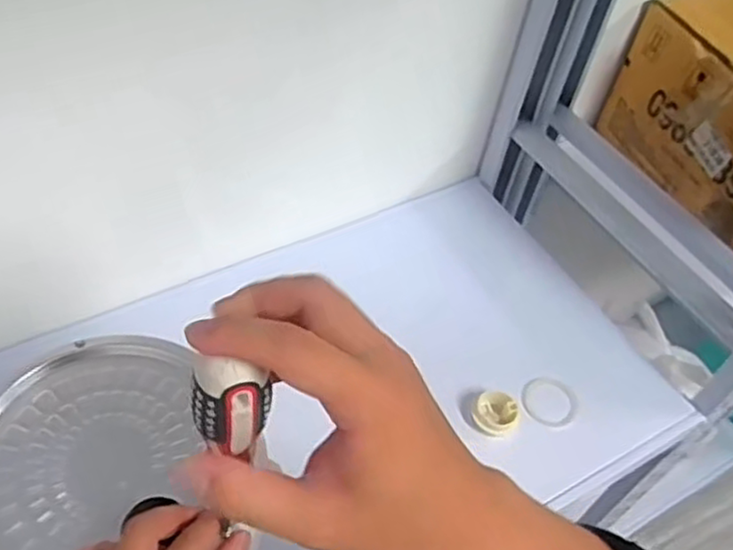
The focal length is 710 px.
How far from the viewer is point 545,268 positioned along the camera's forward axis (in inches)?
34.16

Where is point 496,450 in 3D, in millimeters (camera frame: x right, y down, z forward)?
(129, 174, 707)

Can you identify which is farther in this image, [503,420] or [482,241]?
[482,241]

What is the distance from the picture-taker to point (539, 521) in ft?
1.108

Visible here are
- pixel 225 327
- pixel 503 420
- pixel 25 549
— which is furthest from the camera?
pixel 503 420

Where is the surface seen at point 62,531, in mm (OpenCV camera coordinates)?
(-188, 159, 432)

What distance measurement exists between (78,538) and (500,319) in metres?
0.511

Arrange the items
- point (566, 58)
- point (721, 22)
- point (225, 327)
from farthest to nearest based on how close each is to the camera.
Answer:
point (721, 22), point (566, 58), point (225, 327)

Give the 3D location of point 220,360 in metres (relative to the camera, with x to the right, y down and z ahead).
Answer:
(-0.059, 0.035, 0.285)

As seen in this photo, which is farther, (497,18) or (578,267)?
(578,267)

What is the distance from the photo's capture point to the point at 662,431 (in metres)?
0.753

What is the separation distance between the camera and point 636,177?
0.880 metres

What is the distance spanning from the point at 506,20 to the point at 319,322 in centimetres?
60.2

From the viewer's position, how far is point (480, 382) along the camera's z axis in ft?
2.572

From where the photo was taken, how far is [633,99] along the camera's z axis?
986 millimetres

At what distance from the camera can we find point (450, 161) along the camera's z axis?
2.956 ft

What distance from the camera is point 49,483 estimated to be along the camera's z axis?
0.446 meters

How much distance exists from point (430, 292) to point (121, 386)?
0.412 meters

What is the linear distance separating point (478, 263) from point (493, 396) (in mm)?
173

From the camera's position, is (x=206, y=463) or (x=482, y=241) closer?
(x=206, y=463)

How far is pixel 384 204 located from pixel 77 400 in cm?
50.4

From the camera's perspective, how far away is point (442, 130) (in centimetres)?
86.9

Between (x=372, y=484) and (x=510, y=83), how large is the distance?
672 millimetres
